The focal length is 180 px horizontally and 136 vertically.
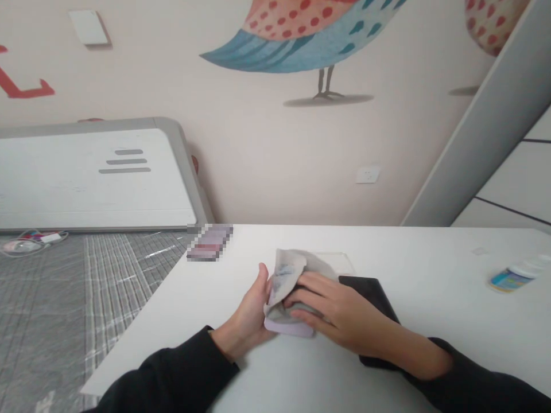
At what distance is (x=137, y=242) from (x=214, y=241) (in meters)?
0.54

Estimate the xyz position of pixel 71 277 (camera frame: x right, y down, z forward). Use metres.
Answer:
(-0.721, 0.332, 0.571)

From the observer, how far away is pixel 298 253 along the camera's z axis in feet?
1.04

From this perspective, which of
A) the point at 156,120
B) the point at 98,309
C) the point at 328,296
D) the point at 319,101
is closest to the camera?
the point at 328,296

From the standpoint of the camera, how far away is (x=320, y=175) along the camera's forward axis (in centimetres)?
90.8

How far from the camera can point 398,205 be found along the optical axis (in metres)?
0.94

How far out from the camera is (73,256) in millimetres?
668

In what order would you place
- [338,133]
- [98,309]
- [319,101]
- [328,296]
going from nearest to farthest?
[328,296]
[98,309]
[319,101]
[338,133]

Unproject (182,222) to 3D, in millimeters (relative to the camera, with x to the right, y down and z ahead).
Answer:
(-422, 95, 785)

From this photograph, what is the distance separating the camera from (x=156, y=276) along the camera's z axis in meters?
0.57

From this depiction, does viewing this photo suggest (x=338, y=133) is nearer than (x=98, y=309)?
No

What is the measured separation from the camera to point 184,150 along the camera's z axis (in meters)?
0.62

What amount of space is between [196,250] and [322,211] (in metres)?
0.74

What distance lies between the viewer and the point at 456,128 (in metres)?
0.72

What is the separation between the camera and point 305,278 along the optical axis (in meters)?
0.26

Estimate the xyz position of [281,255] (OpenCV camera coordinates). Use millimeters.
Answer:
(10, 110, 306)

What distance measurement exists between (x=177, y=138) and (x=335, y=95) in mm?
578

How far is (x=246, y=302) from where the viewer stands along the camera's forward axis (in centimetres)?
24.1

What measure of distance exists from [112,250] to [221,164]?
2.266 feet

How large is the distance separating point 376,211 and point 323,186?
311 mm

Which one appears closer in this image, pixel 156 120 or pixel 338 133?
pixel 156 120

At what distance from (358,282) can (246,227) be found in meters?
0.33

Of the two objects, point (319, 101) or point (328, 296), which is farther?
point (319, 101)
